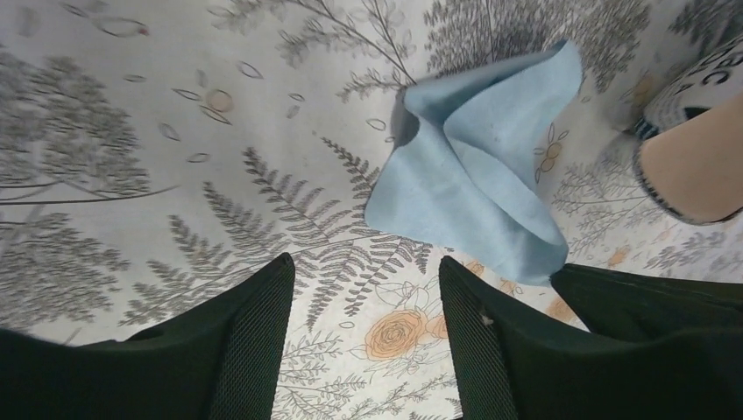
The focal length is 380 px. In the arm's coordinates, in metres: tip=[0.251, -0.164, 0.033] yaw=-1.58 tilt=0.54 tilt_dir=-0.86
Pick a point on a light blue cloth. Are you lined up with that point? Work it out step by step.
Light blue cloth: pixel (455, 200)
Spot straight below the gripper: (345, 229)
Offset right in the image ~ 0.055 m
Offset up in the image ~ 0.006 m
Image right, in the arm's axes = (cos(yaw), sin(yaw)) = (cos(-1.58), sin(-1.58)) = (-0.009, -1.000)
Image up, in the arm's axes = (-sin(yaw), cos(yaw)) = (1.000, -0.009)
Move = offset right * image right + offset up * image up = 0.055 * (-0.009, -1.000) + 0.006 * (1.000, -0.009) = (0.006, -0.055) m
Goal = tip + move = (0.251, -0.164) + (0.006, -0.055) = (0.257, -0.219) m
Length of the move = sqrt(0.006**2 + (-0.055)**2) = 0.055 m
Lined up (within 0.02 m)? 0.055 >= 0.02, so no
